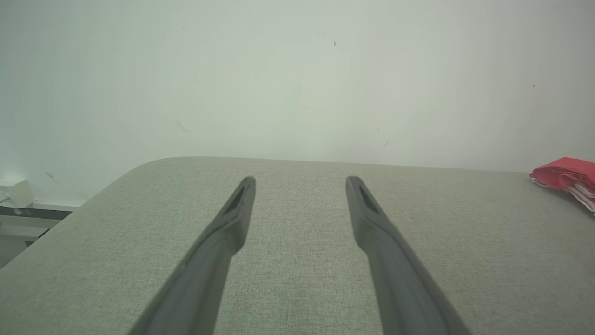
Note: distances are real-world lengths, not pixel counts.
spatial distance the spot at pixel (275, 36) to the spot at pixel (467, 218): 21.6 in
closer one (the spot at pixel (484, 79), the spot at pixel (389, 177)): the spot at pixel (389, 177)
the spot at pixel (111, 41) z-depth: 21.0 in
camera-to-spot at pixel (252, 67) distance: 22.4 in
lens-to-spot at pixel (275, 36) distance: 21.2 in
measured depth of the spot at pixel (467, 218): 12.8 in
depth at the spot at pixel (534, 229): 12.3 in
